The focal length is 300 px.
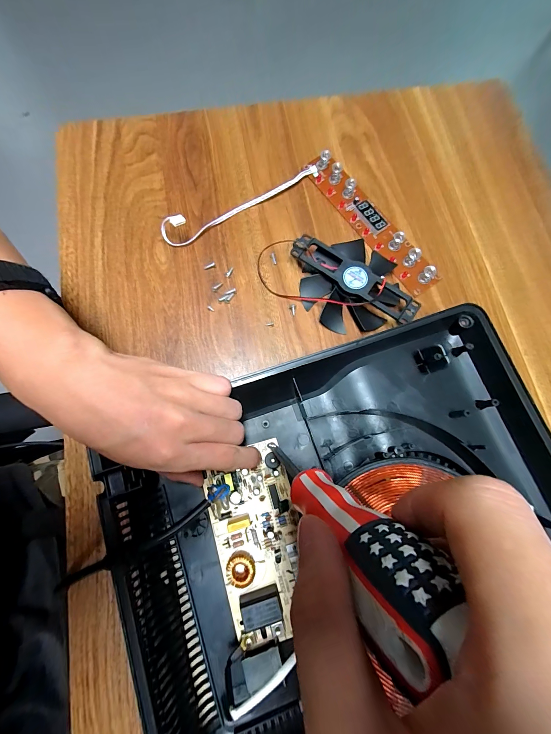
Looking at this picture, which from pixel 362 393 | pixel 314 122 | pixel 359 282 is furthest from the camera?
pixel 314 122

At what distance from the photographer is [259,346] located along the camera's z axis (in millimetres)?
305

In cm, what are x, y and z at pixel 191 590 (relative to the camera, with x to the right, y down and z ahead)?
(-6.7, 17.8, 22.8)

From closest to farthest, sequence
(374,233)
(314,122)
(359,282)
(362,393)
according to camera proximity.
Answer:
(362,393) < (359,282) < (374,233) < (314,122)

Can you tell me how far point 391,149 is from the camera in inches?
15.11

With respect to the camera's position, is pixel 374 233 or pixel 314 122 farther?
pixel 314 122

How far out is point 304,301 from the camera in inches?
12.51

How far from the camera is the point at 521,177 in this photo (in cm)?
38.6

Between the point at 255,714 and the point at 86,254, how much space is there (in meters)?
0.439

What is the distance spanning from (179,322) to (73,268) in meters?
0.134

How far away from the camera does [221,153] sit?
366mm

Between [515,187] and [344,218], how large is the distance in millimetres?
225

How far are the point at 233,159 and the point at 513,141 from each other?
370 mm

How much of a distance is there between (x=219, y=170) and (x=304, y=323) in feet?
0.717

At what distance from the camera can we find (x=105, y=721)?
8.49 inches

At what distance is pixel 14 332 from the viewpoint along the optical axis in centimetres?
17.9

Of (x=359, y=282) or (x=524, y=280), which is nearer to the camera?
(x=359, y=282)

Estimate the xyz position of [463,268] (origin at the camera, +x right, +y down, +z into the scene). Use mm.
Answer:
(214, -111, 346)

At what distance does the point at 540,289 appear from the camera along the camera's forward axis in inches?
13.63

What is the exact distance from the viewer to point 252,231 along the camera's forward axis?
0.341m

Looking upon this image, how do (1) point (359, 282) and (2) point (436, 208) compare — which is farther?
(2) point (436, 208)

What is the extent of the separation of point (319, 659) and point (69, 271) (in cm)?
38.1

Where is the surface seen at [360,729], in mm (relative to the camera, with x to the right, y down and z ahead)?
(19, 79, 63)
